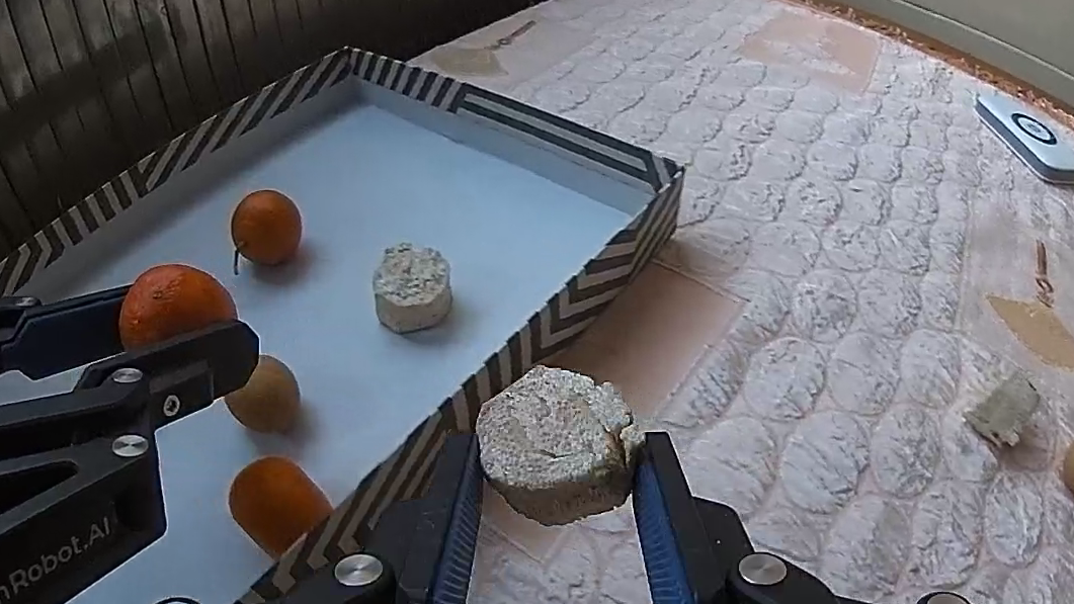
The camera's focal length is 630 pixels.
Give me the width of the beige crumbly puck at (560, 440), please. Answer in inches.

1.2 inches

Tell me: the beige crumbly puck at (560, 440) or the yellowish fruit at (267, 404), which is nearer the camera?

the beige crumbly puck

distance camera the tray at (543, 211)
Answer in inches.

11.2 inches

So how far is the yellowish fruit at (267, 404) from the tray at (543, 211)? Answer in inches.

5.9 inches

